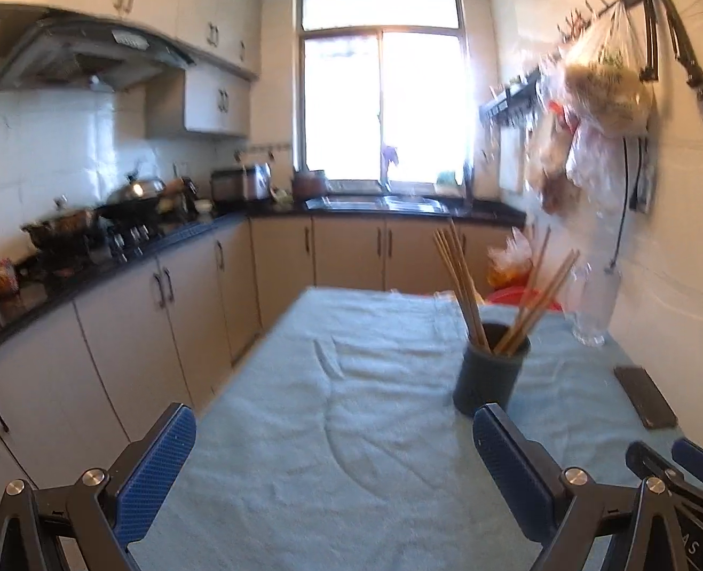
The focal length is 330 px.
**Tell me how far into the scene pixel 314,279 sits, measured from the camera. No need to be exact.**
Approximately 1.76 m.

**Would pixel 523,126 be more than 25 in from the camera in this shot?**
yes

